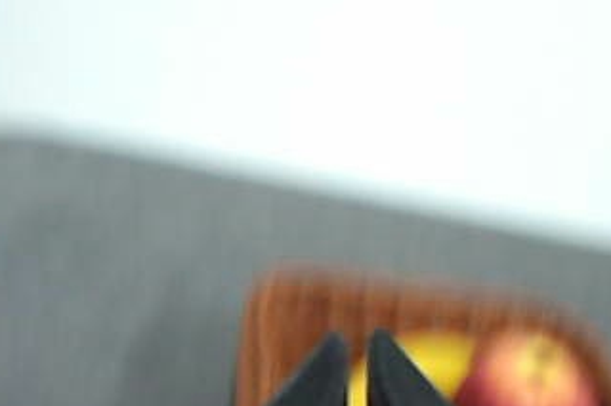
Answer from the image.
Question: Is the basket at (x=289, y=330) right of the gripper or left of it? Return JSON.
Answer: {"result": "left"}

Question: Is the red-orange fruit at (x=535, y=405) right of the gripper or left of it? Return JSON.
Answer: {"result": "right"}

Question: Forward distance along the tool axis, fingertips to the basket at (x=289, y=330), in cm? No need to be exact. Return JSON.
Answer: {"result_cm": 30}

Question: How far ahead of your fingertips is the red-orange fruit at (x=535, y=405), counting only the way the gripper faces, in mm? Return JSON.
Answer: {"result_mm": 229}

